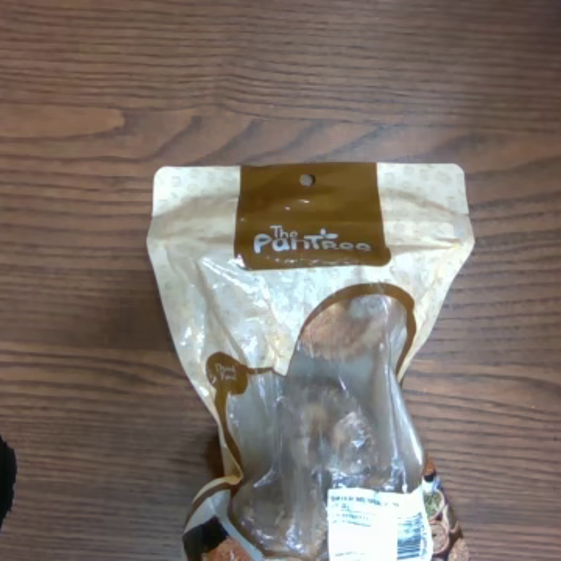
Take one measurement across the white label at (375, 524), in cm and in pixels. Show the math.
Physical span ≈ 4.5 cm
Endpoints: (329, 524), (427, 524)
Span in the image = 427 − 329 = 98 px
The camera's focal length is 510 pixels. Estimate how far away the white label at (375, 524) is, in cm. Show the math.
Distance from the camera = focal length × physical span / span in the image = 510 × 4.5 / 98 = 23.4 cm
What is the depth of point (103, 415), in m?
0.259
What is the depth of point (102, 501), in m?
0.260
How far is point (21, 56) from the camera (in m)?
0.259
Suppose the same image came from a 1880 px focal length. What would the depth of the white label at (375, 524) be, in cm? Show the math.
Distance from the camera = focal length × physical span / span in the image = 1880 × 4.5 / 98 = 86.3 cm
